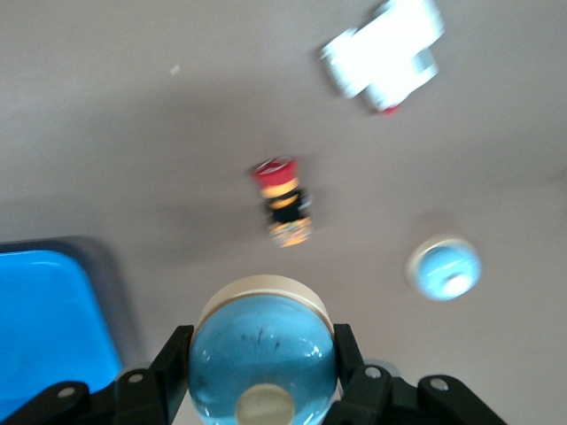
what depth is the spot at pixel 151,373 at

4.5 inches.

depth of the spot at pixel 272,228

12.7 inches.

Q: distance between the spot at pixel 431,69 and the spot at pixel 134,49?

9.9 inches.

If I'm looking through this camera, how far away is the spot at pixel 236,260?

14.3 inches.

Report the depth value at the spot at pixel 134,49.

11.1 inches.

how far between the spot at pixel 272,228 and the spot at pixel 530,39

10.7 inches.

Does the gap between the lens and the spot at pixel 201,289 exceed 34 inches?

Nope.

